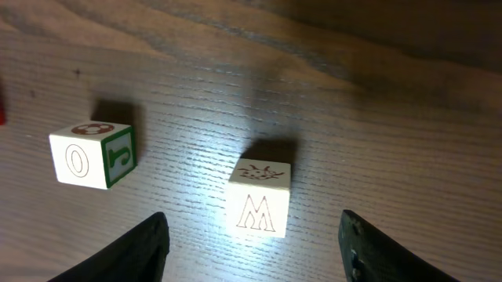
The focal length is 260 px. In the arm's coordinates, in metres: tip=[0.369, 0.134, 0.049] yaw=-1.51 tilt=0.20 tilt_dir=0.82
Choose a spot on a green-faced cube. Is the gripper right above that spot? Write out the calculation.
Green-faced cube: pixel (92, 148)
Going straight down, the gripper lands at: (257, 195)
Gap right in the image ≈ -0.085 m
Gap up in the image ≈ 0.019 m
Image right, in the arm's axes = (cos(yaw), sin(yaw)) = (cos(-1.51), sin(-1.51)) = (0.061, -0.998)
Image up, in the arm's axes = (-sin(yaw), cos(yaw)) = (0.998, 0.061)
Move = gap right · image right + gap up · image up = -0.085 · (0.061, -0.998) + 0.019 · (0.998, 0.061) = (0.014, 0.086) m
New position = tip + move = (0.369, 0.134) + (0.014, 0.086) = (0.383, 0.220) m
Distance to move = √(0.014² + 0.086²) = 0.087 m
Lined up (within 0.02 m)? 0.087 ≥ 0.02, so no
